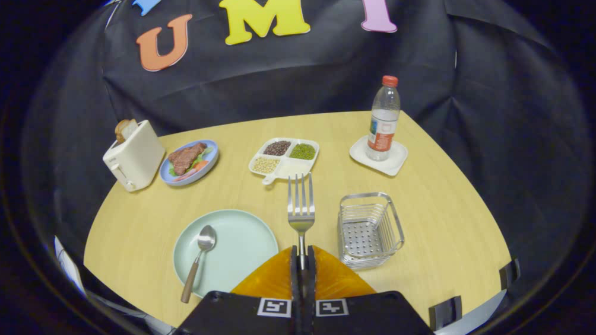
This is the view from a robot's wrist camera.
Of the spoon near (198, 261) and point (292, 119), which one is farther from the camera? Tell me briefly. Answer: From the camera's viewpoint, the farther of point (292, 119) and the spoon near (198, 261) is point (292, 119).
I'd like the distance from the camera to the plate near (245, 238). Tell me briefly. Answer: The depth of the plate near (245, 238) is 30.7 centimeters.
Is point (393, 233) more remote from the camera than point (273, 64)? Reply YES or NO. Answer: NO
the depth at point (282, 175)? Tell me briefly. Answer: Seen from the camera, point (282, 175) lies at a depth of 42.7 centimeters.
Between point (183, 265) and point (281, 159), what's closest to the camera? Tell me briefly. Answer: Between point (183, 265) and point (281, 159), the one that comes first in depth is point (183, 265).
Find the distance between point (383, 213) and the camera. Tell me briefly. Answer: From the viewpoint of this photo, point (383, 213) is 26.0 centimeters away.
